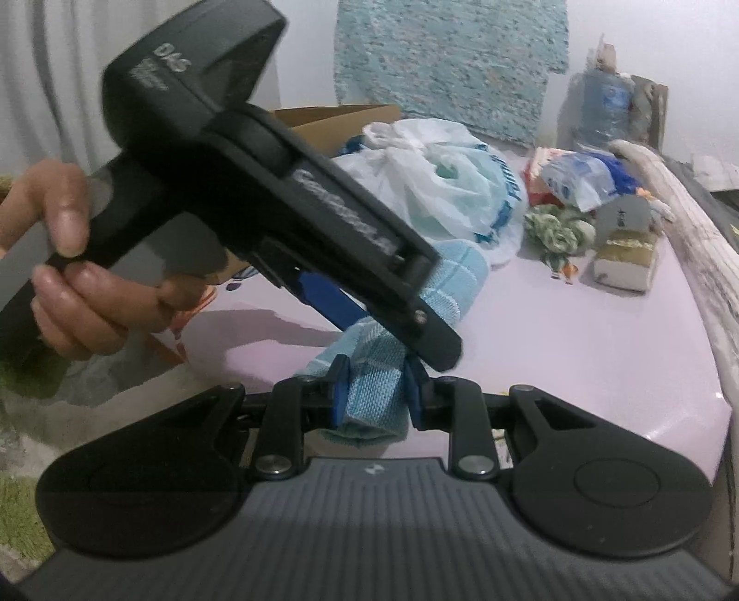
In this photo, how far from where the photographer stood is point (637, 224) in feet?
0.944

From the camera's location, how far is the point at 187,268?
0.127m

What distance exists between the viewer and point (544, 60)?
4.583 feet

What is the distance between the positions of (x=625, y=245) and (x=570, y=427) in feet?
0.995

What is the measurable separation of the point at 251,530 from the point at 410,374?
0.272 feet

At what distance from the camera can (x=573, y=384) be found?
0.648 feet

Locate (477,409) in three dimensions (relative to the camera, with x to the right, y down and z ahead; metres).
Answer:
(0.025, 0.031, 0.079)

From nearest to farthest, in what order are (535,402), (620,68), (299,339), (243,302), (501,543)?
(501,543), (535,402), (299,339), (243,302), (620,68)

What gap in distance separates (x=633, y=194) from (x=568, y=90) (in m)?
1.667

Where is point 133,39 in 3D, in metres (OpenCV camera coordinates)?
(-1.021, -1.029, 0.897)

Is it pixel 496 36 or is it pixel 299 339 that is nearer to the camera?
pixel 299 339

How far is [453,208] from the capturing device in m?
0.296

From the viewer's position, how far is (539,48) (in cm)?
136.9

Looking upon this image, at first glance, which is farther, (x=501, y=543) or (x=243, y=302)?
(x=243, y=302)

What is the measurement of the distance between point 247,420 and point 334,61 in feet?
7.406

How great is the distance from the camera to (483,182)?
0.985 feet

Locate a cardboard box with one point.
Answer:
(337, 120)

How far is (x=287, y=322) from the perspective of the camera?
0.275m
